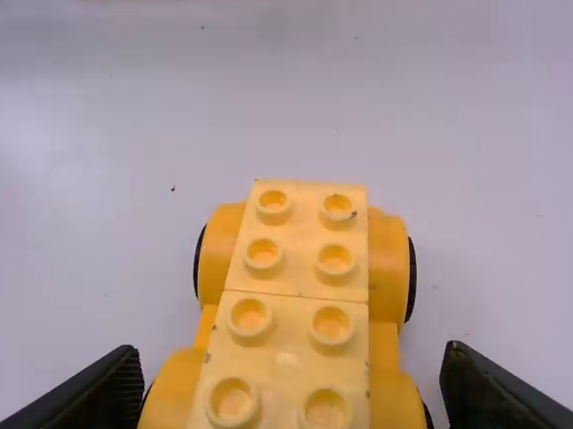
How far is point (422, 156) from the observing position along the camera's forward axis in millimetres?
174

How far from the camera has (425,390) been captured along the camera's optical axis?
0.344 ft

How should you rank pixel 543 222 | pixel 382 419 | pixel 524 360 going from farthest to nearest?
1. pixel 543 222
2. pixel 524 360
3. pixel 382 419

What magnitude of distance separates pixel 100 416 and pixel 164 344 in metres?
0.041

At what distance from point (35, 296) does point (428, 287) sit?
13.3 cm

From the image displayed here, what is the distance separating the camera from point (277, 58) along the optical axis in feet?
0.803

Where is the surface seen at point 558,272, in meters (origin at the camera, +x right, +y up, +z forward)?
(0.093, -0.020, 0.129)

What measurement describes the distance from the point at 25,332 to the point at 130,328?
0.112ft

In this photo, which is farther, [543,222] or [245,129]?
[245,129]

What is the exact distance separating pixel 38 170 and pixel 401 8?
0.272m

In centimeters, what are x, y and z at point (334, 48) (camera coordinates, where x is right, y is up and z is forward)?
(3.1, 10.8, 25.2)

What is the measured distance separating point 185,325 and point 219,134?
102 millimetres

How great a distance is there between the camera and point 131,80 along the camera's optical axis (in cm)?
23.2

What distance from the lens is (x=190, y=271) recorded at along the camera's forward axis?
0.444 feet

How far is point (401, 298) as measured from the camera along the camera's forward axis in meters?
0.088

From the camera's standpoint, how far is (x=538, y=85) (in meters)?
0.212

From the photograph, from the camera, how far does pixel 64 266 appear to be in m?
0.139

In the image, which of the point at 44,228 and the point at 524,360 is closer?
the point at 524,360

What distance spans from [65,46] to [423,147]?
253 millimetres

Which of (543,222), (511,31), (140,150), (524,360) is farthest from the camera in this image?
(511,31)

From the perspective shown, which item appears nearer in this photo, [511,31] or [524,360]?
[524,360]

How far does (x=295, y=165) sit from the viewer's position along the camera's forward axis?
0.567ft

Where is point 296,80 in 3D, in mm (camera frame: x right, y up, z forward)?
(6, 78, 225)
